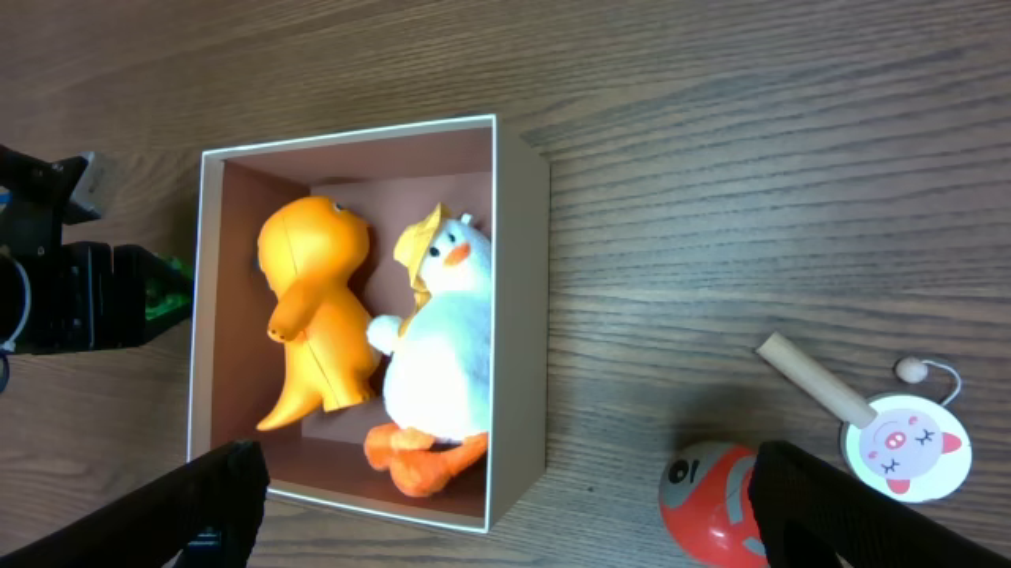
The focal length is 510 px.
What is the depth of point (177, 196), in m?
0.442
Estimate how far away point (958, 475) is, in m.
0.232
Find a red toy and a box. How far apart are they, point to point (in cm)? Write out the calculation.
Red toy: pixel (706, 513), depth ~ 22.4 cm
Box: pixel (390, 171), depth ~ 33.7 cm
Gap in the image plane ~ 23.9 cm
Depth gap = 33.7 - 22.4 = 11.3 cm
Distance = sqrt(gap in the image plane**2 + depth gap**2) = sqrt(23.9**2 + 11.3**2) = 26.4 cm
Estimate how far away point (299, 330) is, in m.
0.294
